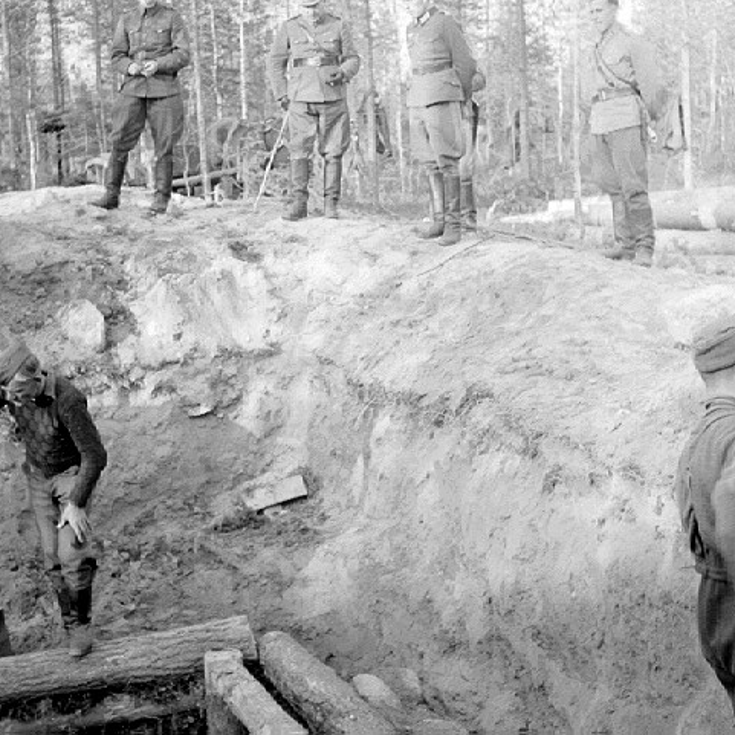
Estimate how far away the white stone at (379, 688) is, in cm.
536.3
